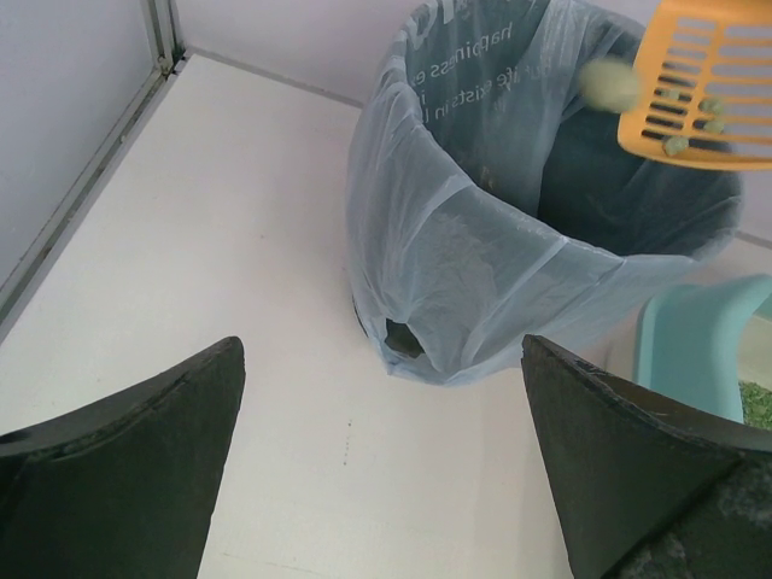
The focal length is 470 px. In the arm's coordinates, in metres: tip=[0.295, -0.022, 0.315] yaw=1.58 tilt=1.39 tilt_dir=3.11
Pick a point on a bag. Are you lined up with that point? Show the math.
Bag: at (502, 217)
Going straight down, the gripper lands at: (302, 478)
Gap right in the image ≈ 0.066 m
Gap up in the image ≈ 0.084 m
Image right, in the arm's axes = (cos(yaw), sin(yaw)) = (cos(1.58), sin(1.58)) = (-0.009, 1.000)
Image up, in the arm's axes = (-sin(yaw), cos(yaw)) = (-1.000, -0.009)
Move = gap right × image right + gap up × image up = 0.066 × (-0.009, 1.000) + 0.084 × (-1.000, -0.009) = (-0.085, 0.065) m
New position = tip + move = (0.295, -0.022) + (-0.085, 0.065) = (0.210, 0.043) m
Length of the move = √((-0.085)² + 0.065²) = 0.107 m
Lined up (within 0.02 m)? 0.107 ≥ 0.02, so no
